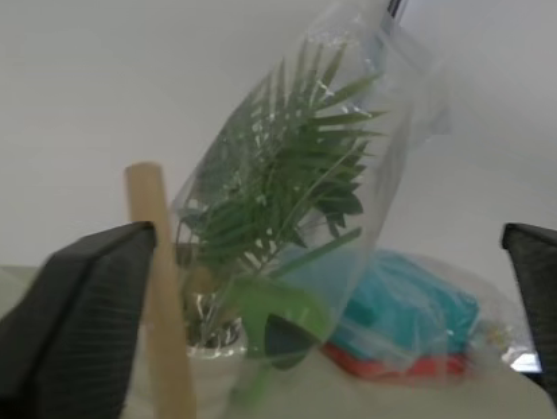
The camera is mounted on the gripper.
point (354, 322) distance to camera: 56 centimetres
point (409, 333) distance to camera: 53 centimetres
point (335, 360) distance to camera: 58 centimetres
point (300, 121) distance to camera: 36 centimetres
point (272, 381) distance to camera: 50 centimetres
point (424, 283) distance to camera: 64 centimetres
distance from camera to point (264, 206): 37 centimetres
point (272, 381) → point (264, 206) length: 21 centimetres
